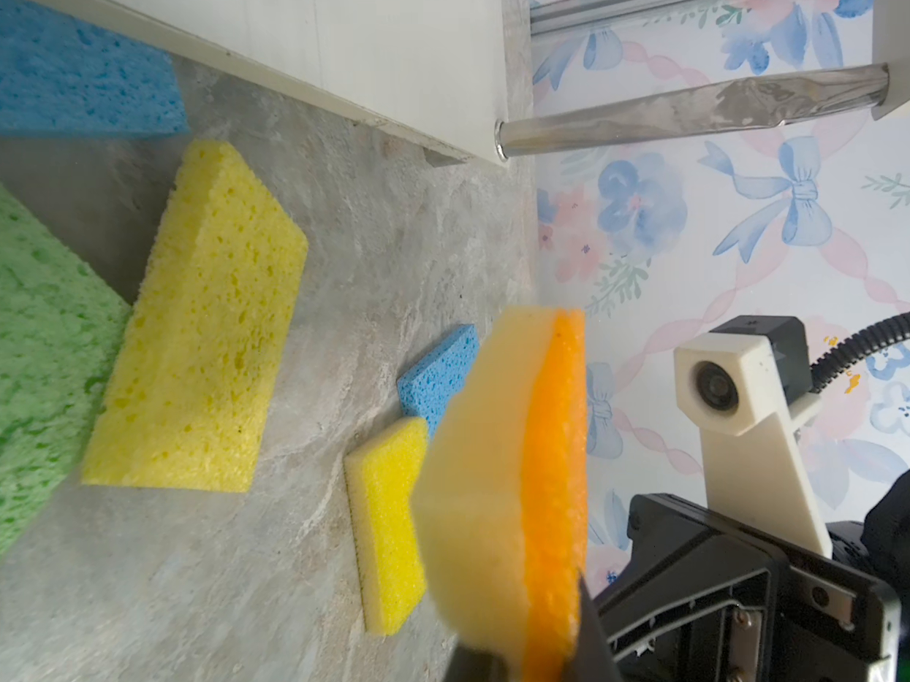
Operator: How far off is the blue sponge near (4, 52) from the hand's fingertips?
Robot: 20.4 cm
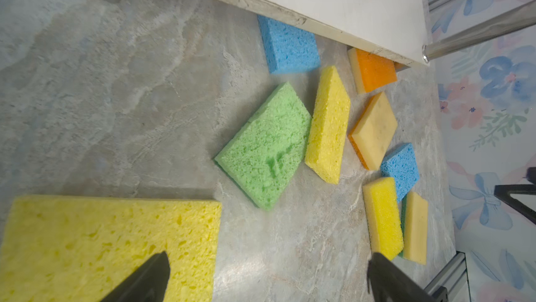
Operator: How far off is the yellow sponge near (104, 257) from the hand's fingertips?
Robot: 10.9 cm
